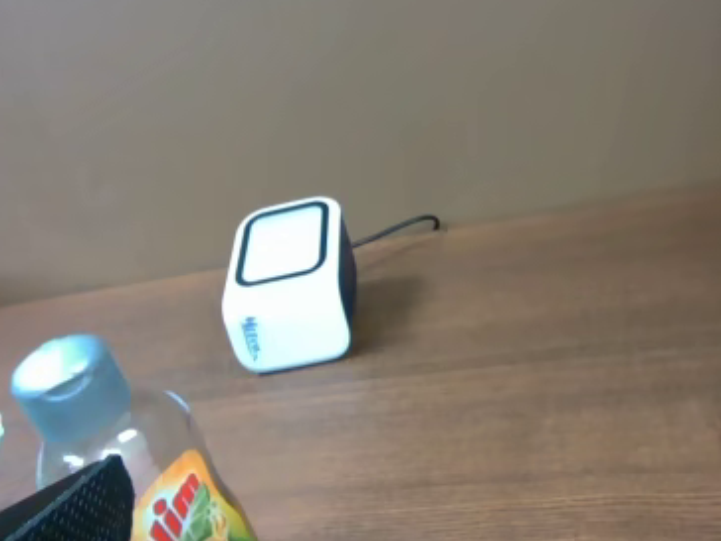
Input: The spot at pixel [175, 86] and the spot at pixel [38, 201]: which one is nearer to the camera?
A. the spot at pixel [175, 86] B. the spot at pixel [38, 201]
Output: A
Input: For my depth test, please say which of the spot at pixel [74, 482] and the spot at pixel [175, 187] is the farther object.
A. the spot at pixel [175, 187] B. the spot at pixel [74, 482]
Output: A
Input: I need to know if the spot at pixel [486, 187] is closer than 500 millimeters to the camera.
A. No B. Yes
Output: A
